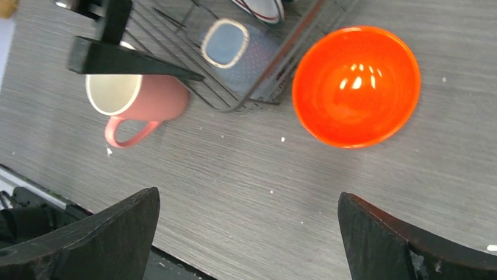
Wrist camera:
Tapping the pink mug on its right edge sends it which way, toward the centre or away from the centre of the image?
away from the centre
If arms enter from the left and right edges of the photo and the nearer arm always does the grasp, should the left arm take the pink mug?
yes
